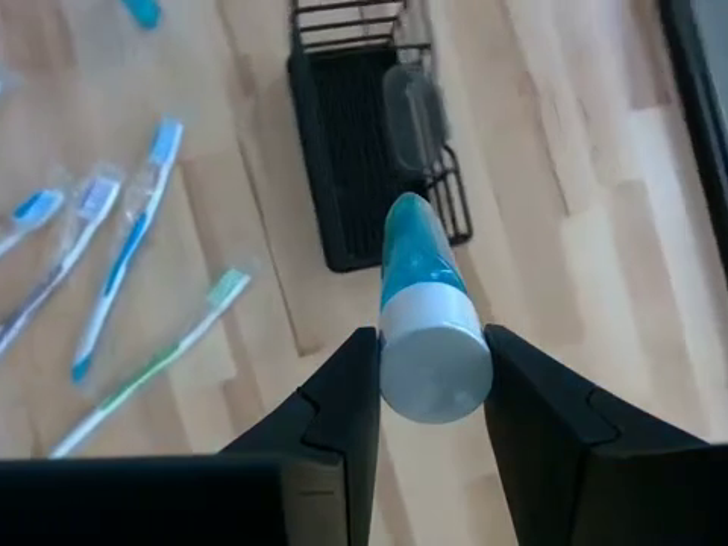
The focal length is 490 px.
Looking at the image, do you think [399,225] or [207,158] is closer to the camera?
[399,225]

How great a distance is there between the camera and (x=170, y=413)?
0.35 m

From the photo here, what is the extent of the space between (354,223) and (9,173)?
0.23 meters

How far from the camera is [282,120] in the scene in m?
0.36

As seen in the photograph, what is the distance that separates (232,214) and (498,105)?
0.710 ft

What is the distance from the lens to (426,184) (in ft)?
1.17

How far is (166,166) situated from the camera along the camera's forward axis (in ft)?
1.13

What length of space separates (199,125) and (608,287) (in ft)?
1.11

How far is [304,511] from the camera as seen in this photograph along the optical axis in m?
0.04

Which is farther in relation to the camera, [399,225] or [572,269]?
[572,269]

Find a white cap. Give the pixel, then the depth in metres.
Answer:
(422, 296), 0.101 metres

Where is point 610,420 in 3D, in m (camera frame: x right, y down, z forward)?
(0.033, 0.020, 0.064)

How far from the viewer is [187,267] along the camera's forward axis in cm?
34.8

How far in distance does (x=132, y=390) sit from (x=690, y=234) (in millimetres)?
453

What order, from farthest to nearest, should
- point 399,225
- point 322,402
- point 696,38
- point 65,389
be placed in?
point 696,38, point 65,389, point 399,225, point 322,402

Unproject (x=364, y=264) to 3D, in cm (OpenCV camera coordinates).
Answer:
(0.1, -0.6, 35.4)

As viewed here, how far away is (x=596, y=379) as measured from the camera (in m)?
0.39

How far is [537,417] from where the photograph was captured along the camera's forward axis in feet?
0.24
